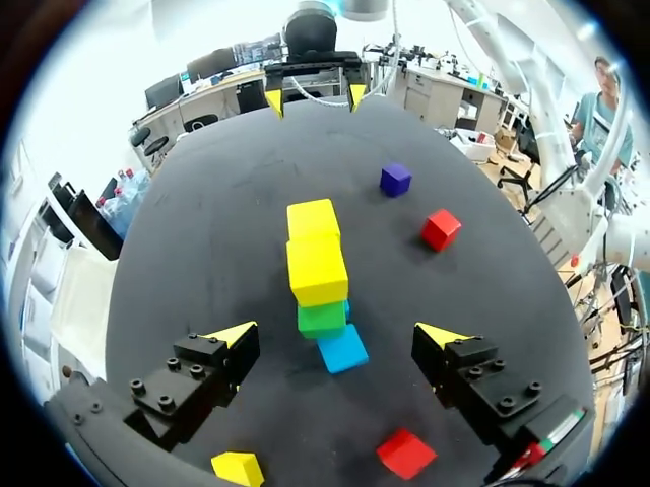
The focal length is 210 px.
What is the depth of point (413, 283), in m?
0.202
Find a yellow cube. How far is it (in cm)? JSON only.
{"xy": [317, 266], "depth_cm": 11.3}
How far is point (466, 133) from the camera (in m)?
1.630
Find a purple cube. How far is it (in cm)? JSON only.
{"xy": [396, 177], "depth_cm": 25.3}
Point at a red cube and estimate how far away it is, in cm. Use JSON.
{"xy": [441, 228], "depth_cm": 20.4}
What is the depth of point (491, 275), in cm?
20.2
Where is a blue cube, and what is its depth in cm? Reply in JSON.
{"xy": [343, 352], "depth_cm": 14.0}
